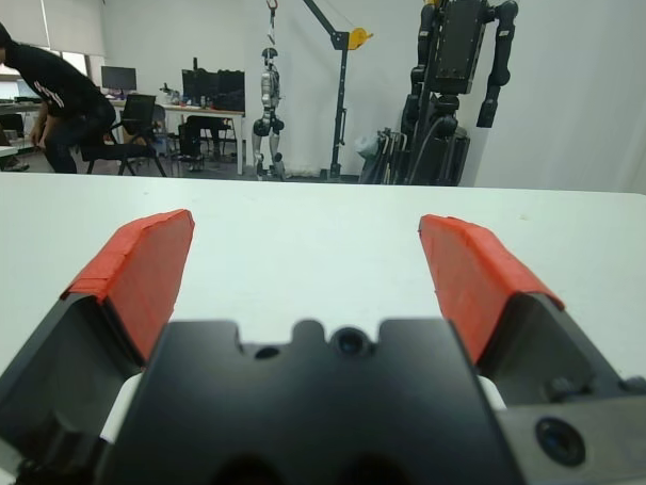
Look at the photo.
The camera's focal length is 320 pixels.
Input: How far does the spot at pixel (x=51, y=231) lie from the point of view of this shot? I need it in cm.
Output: approximately 35.5 centimeters
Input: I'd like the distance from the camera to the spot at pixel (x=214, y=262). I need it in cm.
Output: approximately 31.8 centimeters
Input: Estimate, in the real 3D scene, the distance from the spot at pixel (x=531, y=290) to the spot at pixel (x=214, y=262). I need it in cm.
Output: approximately 29.0 centimeters
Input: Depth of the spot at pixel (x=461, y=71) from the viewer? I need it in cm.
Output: approximately 191.1 centimeters
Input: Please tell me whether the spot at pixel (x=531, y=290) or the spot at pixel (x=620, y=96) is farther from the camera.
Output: the spot at pixel (x=620, y=96)
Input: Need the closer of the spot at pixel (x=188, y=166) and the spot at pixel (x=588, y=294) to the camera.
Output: the spot at pixel (x=588, y=294)
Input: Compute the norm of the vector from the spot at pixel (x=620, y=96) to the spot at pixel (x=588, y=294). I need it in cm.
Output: approximately 335.7 centimeters
